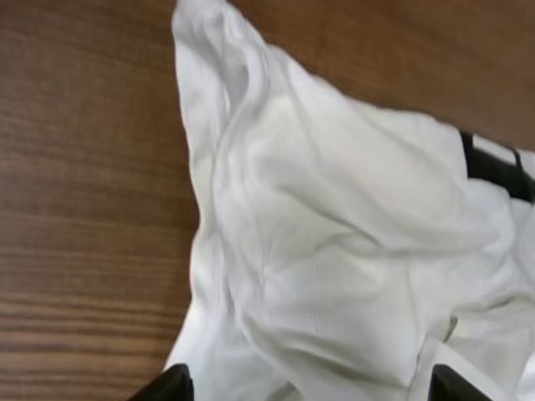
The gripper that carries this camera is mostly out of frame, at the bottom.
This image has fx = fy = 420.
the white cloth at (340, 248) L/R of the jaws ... right
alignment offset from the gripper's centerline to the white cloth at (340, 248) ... right: 1.3 cm; down: 2.8 cm
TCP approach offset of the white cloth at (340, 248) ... 11.9 cm
